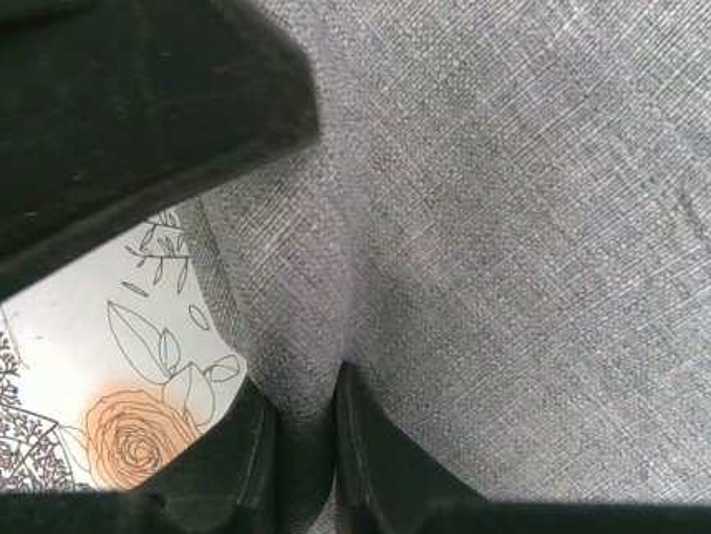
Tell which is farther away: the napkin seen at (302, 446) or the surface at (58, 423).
The surface at (58, 423)
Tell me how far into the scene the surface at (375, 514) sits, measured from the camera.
Roughly 7 cm
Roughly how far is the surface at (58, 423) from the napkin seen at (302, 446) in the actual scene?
Roughly 10 cm
